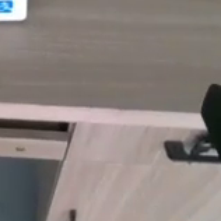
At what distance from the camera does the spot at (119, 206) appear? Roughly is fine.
Approximately 30 inches.
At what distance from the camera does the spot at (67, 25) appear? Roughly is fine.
Approximately 20 inches.
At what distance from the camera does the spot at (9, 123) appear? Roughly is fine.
Approximately 21 inches.
